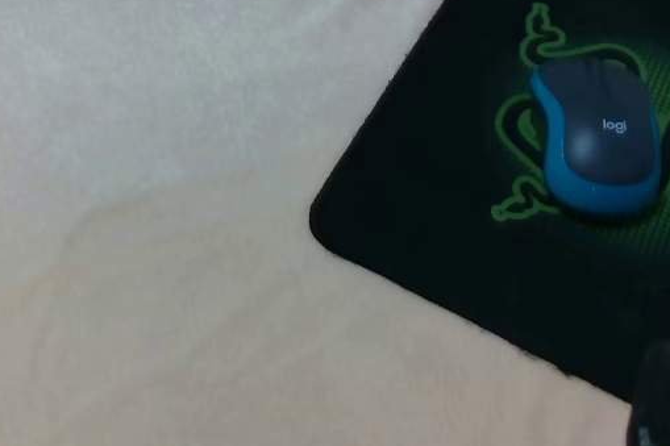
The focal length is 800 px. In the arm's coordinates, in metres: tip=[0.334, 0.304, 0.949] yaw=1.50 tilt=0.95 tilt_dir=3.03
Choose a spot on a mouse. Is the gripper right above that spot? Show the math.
Mouse: pixel (599, 132)
Going straight down, the gripper lands: below the picture
Gap right in the picture ≈ 0.162 m
Gap up in the picture ≈ 0.187 m
Picture right, in the arm's axes = (cos(yaw), sin(yaw)) = (cos(1.50), sin(1.50)) = (0.071, 0.997)
Picture up, in the arm's axes = (-sin(yaw), cos(yaw)) = (-0.997, 0.071)
Move = gap right × picture right + gap up × picture up = 0.162 × (0.071, 0.997) + 0.187 × (-0.997, 0.071) = (-0.175, 0.175) m
New position = tip + move = (0.334, 0.304) + (-0.175, 0.175) = (0.159, 0.479) m
Length of the move = √((-0.175)² + 0.175²) = 0.247 m
Lined up (within 0.02 m)? 0.247 ≥ 0.02, so no
